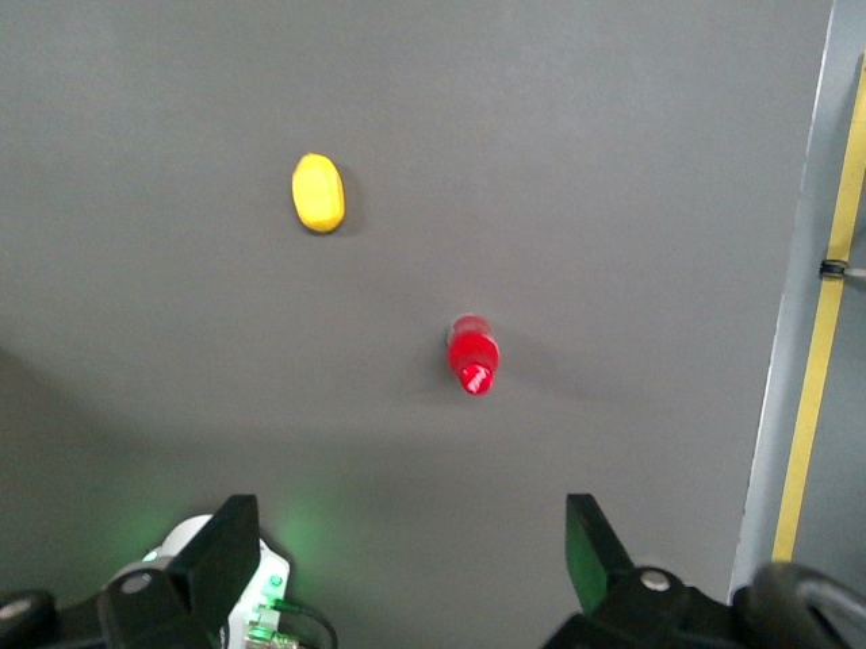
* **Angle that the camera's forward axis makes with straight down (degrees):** 10°
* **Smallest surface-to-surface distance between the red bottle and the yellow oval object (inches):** 6.4 in
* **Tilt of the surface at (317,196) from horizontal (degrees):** 10°
